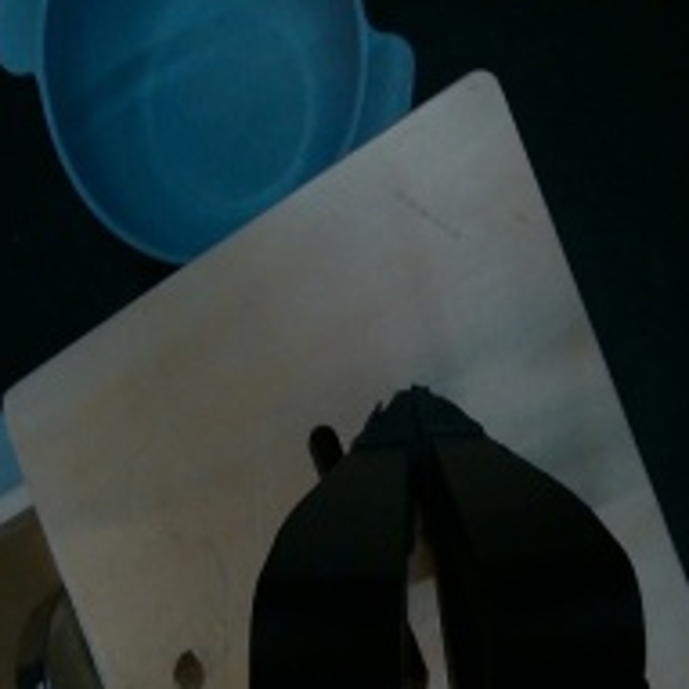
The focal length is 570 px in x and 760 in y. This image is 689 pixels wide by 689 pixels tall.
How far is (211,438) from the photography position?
0.148 metres

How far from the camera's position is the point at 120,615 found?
150 mm

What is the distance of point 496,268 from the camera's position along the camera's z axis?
141 millimetres

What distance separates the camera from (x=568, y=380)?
0.139 m

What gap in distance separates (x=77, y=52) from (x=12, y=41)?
0.181ft

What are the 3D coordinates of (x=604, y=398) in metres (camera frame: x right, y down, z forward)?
(0.066, 0.010, 0.138)

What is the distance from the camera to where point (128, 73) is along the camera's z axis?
0.809ft

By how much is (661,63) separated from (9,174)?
29.2 centimetres

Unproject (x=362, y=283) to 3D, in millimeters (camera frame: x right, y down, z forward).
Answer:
(5, -12, 144)

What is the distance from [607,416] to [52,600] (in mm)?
181

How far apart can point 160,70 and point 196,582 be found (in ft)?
0.574

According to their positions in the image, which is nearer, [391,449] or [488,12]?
[391,449]

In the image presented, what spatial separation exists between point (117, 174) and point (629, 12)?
0.735ft

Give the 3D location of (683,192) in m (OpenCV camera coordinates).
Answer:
(0.149, -0.050, 0.238)

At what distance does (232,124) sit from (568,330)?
6.55 inches

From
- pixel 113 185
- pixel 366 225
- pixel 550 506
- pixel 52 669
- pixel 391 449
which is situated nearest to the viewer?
pixel 550 506

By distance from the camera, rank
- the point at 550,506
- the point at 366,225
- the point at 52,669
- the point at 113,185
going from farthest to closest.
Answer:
the point at 113,185, the point at 52,669, the point at 366,225, the point at 550,506

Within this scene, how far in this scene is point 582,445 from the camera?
0.139 meters

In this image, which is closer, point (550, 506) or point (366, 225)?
point (550, 506)

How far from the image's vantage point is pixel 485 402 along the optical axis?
0.141m

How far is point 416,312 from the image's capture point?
0.468ft

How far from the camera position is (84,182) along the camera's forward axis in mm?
210
